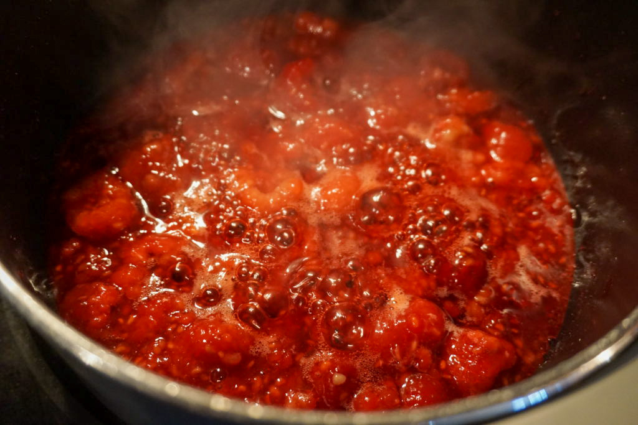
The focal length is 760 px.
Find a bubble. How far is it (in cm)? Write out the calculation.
Pixel: (344, 325)
Edges: (341, 349), (347, 302)
Size in pixels = √((347 - 341)² + (349 - 302)²) = 47 px
Actual size ≈ 1.4 cm
Distance = focal length × actual size / size in pixels = 760 × 1.4 / 47 = 22.6 cm
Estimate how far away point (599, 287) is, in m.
0.243
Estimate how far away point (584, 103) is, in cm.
26.8
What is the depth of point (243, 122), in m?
0.272
